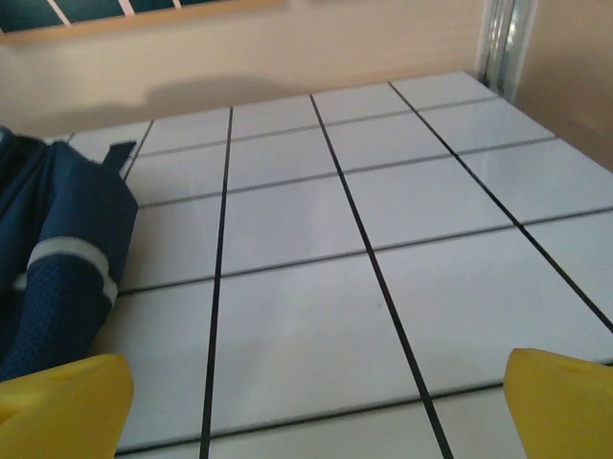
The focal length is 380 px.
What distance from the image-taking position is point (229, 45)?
448 mm

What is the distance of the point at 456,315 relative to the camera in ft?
0.658

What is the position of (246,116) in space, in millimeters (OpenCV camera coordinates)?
(-70, -138, 444)

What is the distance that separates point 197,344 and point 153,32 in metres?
0.390

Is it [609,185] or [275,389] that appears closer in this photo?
[275,389]

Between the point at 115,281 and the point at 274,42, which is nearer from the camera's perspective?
the point at 115,281

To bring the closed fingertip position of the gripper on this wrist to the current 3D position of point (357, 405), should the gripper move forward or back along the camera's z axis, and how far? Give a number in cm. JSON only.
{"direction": "forward", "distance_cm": 7.7}

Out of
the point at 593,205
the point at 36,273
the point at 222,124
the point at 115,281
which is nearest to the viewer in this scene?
the point at 36,273

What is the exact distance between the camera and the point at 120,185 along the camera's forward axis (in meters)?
0.242

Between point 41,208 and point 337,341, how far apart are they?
0.630ft

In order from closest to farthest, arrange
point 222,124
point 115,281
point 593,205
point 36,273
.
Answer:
1. point 36,273
2. point 115,281
3. point 593,205
4. point 222,124

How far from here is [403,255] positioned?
23.9 cm

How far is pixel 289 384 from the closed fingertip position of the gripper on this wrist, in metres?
0.097

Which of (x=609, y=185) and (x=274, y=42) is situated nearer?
(x=609, y=185)

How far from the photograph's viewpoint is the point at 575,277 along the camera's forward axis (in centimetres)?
21.1

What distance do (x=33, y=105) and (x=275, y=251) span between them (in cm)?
42.1

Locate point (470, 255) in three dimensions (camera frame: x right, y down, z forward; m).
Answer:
(0.102, 0.014, 0.233)

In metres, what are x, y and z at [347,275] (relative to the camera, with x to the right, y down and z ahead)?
(0.025, 0.026, 0.232)

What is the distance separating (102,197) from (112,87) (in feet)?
1.040

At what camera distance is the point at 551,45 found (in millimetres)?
403

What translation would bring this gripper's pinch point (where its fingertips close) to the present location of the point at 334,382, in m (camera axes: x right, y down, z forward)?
(0.012, 0.037, 0.087)

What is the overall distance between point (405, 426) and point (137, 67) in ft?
1.565

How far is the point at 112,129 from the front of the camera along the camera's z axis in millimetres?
460

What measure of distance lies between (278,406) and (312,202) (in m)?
0.162

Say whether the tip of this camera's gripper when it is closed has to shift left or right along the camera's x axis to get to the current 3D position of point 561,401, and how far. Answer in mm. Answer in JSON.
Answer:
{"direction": "right", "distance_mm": 47}

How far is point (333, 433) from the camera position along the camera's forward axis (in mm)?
162

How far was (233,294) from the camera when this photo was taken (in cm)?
23.1
